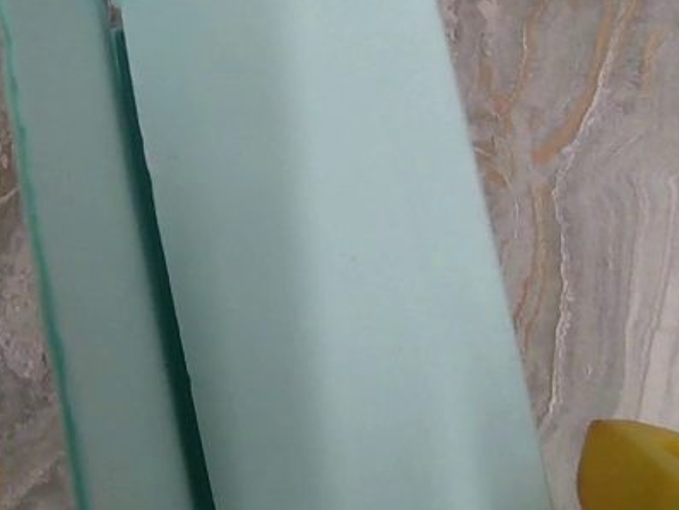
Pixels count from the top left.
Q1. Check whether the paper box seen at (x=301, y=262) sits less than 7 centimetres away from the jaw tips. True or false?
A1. True

